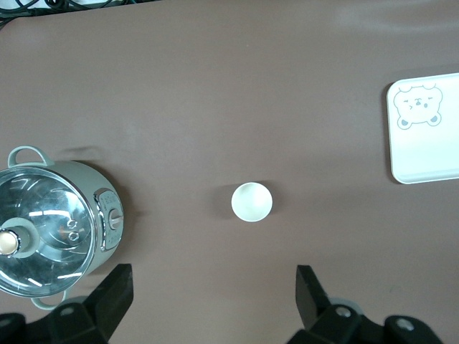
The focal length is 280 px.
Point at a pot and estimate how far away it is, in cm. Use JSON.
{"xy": [61, 209], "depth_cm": 54.5}
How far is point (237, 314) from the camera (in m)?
0.64
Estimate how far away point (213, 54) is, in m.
0.59
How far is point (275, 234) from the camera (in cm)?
62.2
